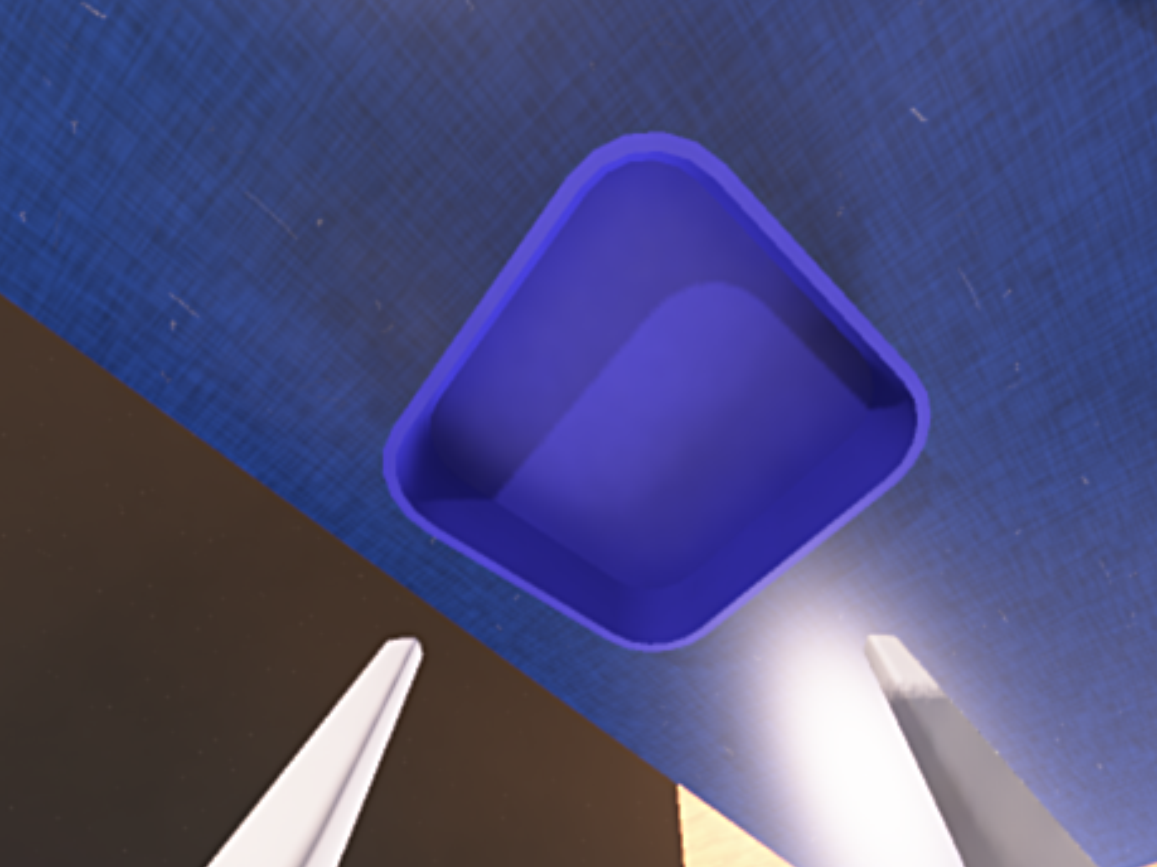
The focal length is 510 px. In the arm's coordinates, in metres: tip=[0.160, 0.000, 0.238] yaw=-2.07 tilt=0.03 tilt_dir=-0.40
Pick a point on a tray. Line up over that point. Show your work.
Tray: pixel (654, 404)
Spot straight below the gripper: (636, 403)
Offset right in the picture ≈ 0.010 m
Offset up in the picture ≈ 0.000 m
Picture right, in the arm's axes = (cos(yaw), sin(yaw)) = (cos(-2.07), sin(-2.07)) = (-0.479, -0.878)
Picture up, in the arm's axes = (-sin(yaw), cos(yaw)) = (0.878, -0.479)
Move = offset right × picture right + offset up × picture up = 0.010 × (-0.479, -0.878) + 0.000 × (0.878, -0.479) = (-0.005, -0.009) m
Goal = tip + move = (0.160, 0.000) + (-0.005, -0.009) = (0.155, -0.009) m
Distance to move = √((-0.005)² + (-0.009)²) = 0.010 m
Lined up already (within 0.02 m)? 0.010 < 0.02, so yes
